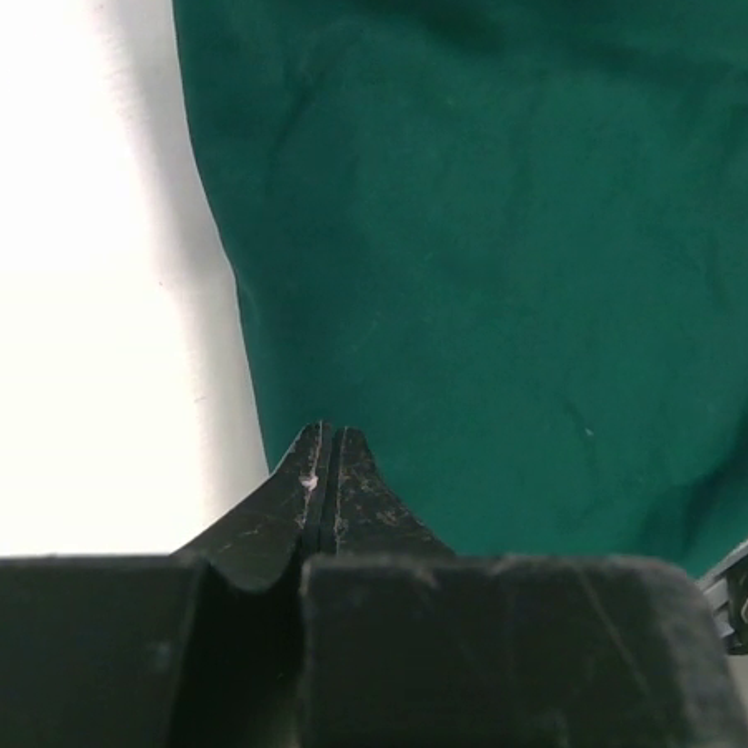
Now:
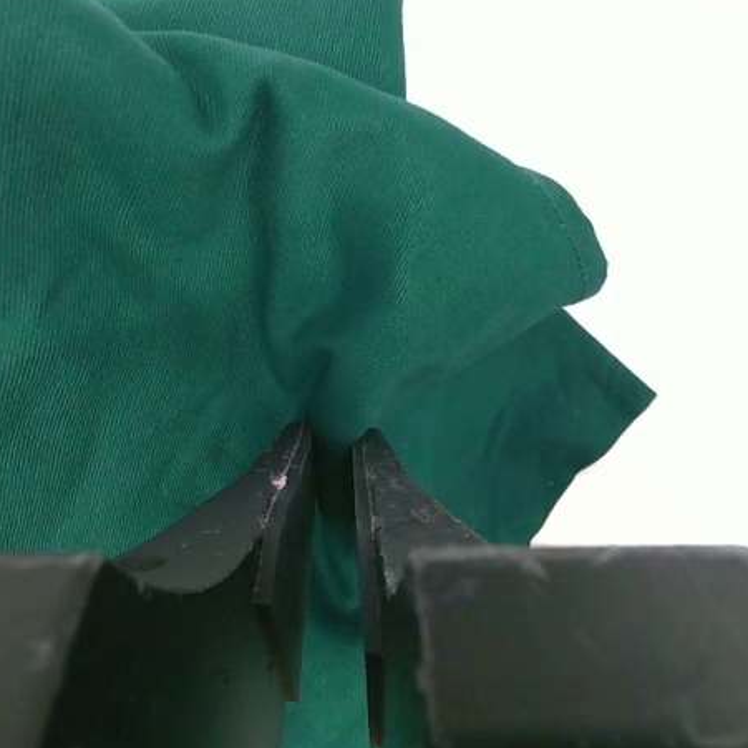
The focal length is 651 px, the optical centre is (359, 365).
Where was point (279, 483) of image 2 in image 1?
on the gripper
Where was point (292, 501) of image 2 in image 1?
on the gripper
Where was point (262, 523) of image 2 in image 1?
on the gripper
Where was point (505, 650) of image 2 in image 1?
on the gripper
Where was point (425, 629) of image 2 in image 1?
on the gripper
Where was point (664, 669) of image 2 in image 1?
on the gripper
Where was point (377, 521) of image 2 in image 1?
on the gripper
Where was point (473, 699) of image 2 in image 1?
on the gripper
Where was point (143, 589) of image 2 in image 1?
on the gripper
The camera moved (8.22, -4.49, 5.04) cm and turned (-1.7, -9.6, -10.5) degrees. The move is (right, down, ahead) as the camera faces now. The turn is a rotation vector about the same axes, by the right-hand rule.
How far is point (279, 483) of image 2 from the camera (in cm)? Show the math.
Same point in image 1: it moves with the camera, so can't triangulate
Depth ~ 10.5 cm
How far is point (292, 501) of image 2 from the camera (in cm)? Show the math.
Same point in image 1: it moves with the camera, so can't triangulate
Depth ~ 10.0 cm
